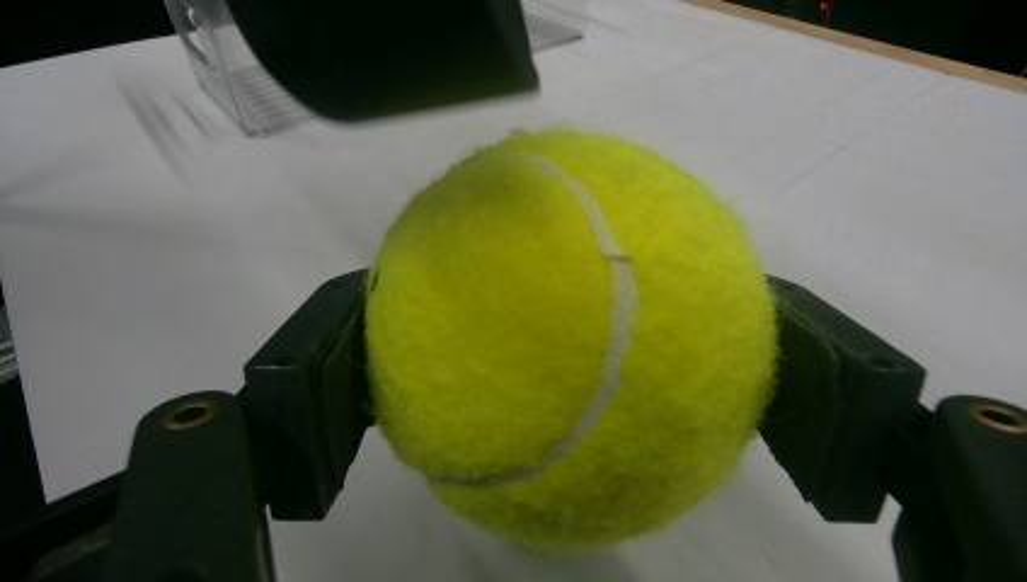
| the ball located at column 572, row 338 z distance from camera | 5.3 cm |
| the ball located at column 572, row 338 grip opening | 5.0 cm |
